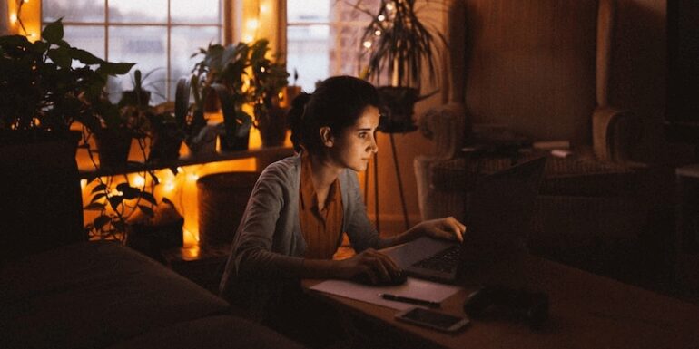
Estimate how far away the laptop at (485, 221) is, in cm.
157.2
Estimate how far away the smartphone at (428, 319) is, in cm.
141.6
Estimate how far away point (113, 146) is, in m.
3.277
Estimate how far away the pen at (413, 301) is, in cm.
152.0
